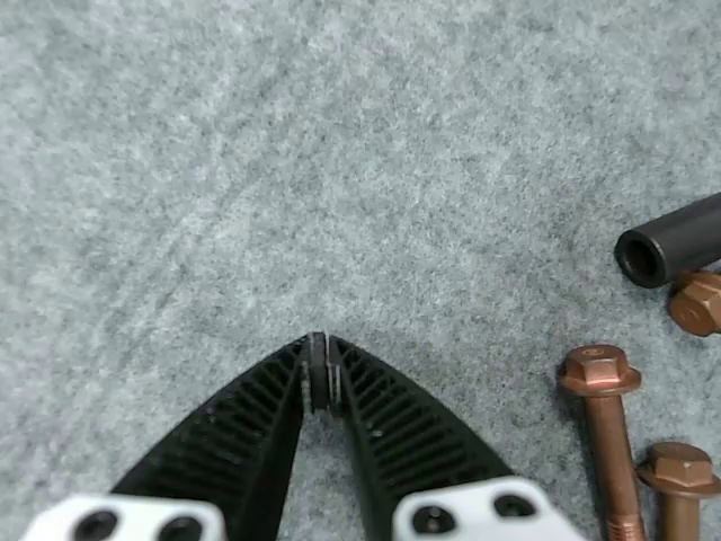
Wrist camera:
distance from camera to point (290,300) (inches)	5
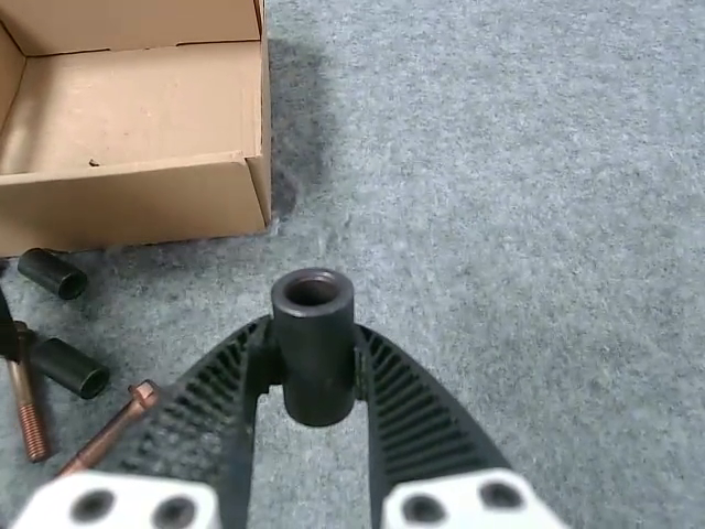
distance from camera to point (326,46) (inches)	15
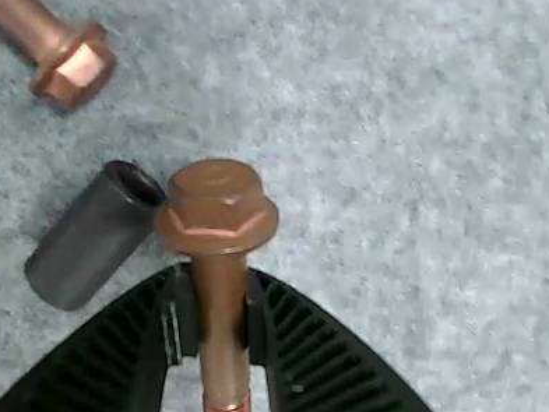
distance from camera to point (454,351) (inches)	7
